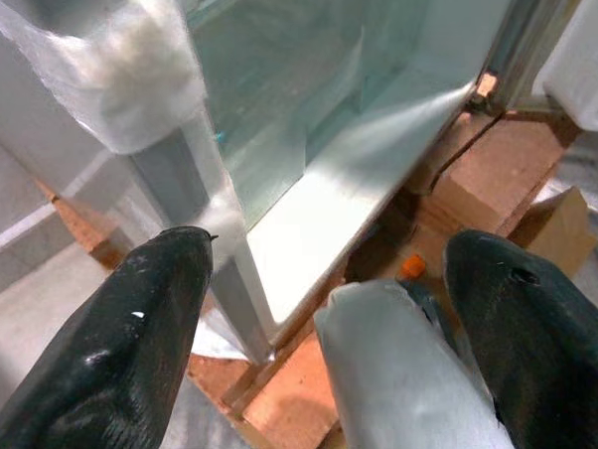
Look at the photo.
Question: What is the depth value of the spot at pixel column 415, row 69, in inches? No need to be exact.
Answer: about 20 in

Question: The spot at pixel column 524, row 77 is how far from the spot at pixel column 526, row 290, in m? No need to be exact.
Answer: about 0.49 m

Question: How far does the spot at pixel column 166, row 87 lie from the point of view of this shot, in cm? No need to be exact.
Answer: about 11 cm

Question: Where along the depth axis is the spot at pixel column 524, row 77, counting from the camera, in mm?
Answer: about 468 mm

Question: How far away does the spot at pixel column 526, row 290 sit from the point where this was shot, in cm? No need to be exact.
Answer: about 7 cm

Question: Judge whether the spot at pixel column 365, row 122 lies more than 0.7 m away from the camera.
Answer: no

